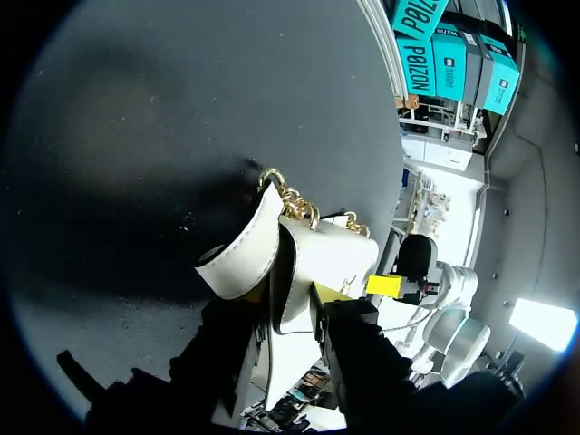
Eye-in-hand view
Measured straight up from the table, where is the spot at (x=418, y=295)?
5.1 inches
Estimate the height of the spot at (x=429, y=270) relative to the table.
5.4 inches
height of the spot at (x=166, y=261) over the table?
0.0 inches
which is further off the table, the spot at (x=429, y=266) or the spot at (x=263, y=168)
The spot at (x=429, y=266)
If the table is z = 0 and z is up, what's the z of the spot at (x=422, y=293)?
5.3 inches
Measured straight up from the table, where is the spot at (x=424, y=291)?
5.4 inches
